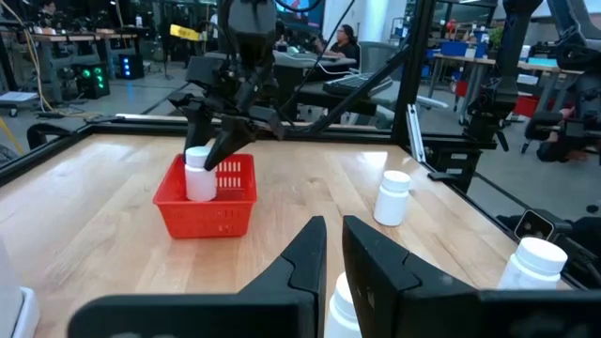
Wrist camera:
Question: Given the gripper's current pointing direction, how far ahead of the fingertips is the basket at x=210, y=206, in centimetres? A rough figure will do. Return JSON.
Answer: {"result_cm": 21}

Question: Tell me if the basket at x=210, y=206 is further right than the fingers. Return JSON.
Answer: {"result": false}

